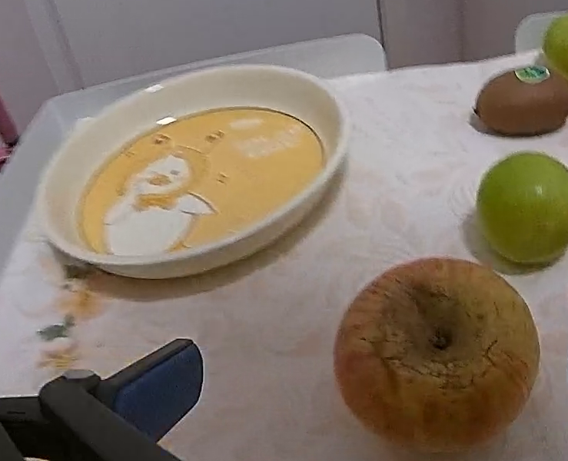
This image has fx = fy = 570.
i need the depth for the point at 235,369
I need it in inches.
10.2 in from the camera.
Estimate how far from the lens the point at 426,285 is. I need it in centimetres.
Approximately 19.0 cm.
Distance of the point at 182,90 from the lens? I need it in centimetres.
Around 42.0 cm.
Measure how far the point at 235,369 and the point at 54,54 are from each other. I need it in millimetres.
Best guess: 1282 mm.
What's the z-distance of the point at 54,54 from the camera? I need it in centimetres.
It's roughly 130.3 cm from the lens.
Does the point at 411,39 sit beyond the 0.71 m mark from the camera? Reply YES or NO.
YES
